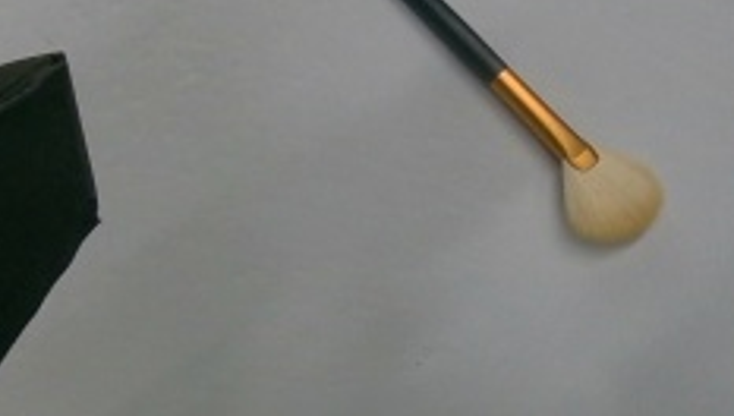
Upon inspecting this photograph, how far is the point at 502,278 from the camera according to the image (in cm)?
17.7

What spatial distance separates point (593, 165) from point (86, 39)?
14.3 cm

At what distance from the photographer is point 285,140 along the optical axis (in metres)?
0.182

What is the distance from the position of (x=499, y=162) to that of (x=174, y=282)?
0.293 ft

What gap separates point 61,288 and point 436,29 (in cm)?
12.0

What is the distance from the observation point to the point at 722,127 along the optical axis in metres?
0.194

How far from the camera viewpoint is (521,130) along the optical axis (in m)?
0.188

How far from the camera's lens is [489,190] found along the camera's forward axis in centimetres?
18.3

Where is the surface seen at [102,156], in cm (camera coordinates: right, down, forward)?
(-6.8, -1.4, 17.7)

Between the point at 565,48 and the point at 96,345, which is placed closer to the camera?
the point at 96,345

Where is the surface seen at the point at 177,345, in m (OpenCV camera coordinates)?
(-0.044, 0.032, 0.166)

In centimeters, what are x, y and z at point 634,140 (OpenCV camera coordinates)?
(7.6, -1.9, 19.0)

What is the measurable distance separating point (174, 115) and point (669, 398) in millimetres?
146

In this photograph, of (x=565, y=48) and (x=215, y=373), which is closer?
(x=215, y=373)

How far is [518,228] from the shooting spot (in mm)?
181

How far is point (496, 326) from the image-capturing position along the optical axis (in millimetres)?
173

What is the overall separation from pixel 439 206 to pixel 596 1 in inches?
3.29

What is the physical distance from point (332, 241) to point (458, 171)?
1.52 inches

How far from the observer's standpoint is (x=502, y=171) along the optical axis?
185mm

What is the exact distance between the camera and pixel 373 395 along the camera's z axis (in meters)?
0.167

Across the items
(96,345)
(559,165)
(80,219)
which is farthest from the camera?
(559,165)

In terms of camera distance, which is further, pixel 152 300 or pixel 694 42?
pixel 694 42

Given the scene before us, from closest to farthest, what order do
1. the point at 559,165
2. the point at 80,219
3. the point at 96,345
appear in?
the point at 80,219 < the point at 96,345 < the point at 559,165
